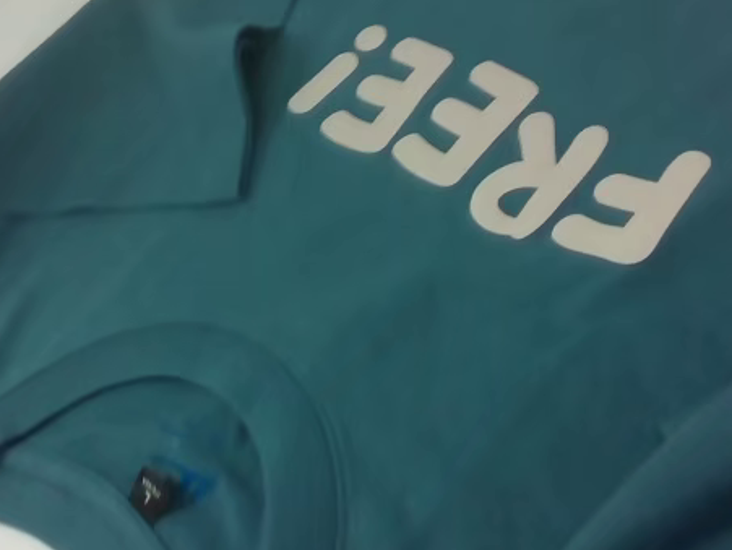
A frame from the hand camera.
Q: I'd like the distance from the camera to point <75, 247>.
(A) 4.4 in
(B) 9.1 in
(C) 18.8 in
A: (C) 18.8 in
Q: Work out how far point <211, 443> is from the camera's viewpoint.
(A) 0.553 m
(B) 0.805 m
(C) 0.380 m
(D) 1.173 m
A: (C) 0.380 m
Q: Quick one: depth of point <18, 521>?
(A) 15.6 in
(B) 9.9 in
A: (A) 15.6 in
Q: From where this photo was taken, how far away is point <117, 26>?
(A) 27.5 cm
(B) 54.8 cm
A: (B) 54.8 cm
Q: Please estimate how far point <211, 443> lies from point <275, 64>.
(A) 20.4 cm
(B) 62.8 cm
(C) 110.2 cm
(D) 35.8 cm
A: (A) 20.4 cm
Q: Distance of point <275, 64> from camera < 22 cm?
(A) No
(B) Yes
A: (A) No
